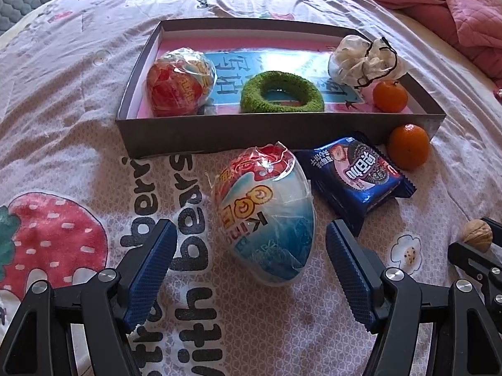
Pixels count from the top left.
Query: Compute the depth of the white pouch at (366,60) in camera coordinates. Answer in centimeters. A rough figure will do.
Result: ~22 cm.
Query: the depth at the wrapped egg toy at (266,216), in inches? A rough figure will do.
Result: ~4 in.
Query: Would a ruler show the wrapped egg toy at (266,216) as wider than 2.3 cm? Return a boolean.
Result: True
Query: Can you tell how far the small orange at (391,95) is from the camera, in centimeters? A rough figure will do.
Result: ~23 cm.
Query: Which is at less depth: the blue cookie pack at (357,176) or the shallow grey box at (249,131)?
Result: The blue cookie pack.
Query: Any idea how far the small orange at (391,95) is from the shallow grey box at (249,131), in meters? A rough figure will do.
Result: ~0.15 m.
